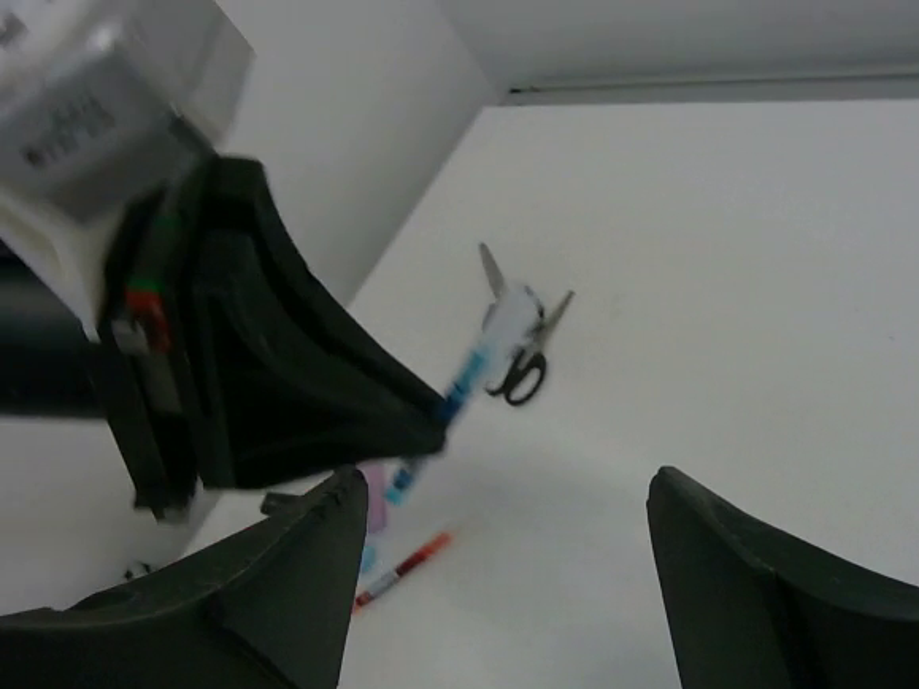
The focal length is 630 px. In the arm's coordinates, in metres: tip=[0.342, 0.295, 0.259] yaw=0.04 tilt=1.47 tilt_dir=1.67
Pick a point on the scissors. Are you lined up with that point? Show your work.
Scissors: at (524, 380)
Where the gripper would land if lowered vertically: (770, 669)
Gap right in the image ≈ -0.145 m
Gap up in the image ≈ 0.245 m
Image right, in the arm's axes = (cos(yaw), sin(yaw)) = (cos(0.04), sin(0.04)) = (0.999, 0.040)
Image up, in the arm's axes = (-sin(yaw), cos(yaw)) = (-0.040, 0.999)
Move = gap right · image right + gap up · image up = -0.145 · (0.999, 0.040) + 0.245 · (-0.040, 0.999) = (-0.155, 0.239) m
New position = tip + move = (0.342, 0.295) + (-0.155, 0.239) = (0.187, 0.534) m
Length of the move = √((-0.155)² + 0.239²) = 0.285 m
Lined up (within 0.02 m)? 0.285 ≥ 0.02, so no
